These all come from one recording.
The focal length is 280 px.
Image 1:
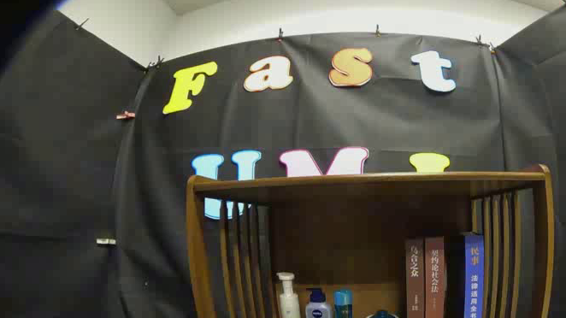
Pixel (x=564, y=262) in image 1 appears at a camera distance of 0.5 m.
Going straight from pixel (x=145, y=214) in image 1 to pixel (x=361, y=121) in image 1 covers 1.2 m.
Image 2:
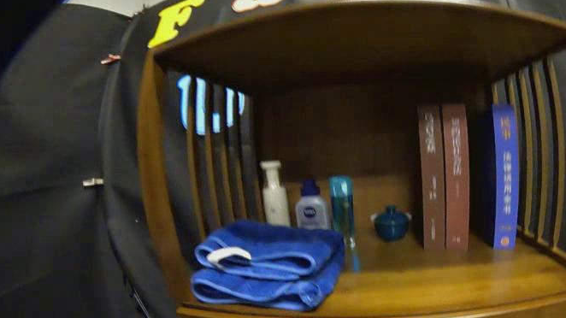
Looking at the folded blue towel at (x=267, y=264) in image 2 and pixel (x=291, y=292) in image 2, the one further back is the folded blue towel at (x=267, y=264) in image 2.
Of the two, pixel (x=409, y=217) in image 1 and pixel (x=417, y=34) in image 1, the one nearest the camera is pixel (x=409, y=217) in image 1.
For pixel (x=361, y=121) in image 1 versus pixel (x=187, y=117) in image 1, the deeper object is pixel (x=187, y=117) in image 1.
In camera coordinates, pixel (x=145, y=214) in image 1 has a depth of 1.3 m.
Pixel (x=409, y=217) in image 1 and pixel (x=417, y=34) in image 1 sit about 1.2 m from each other.
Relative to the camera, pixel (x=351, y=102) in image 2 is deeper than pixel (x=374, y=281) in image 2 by 0.3 m.
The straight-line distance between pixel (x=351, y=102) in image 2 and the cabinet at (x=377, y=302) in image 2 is 0.5 m.
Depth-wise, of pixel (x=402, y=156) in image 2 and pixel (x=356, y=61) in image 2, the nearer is pixel (x=356, y=61) in image 2.
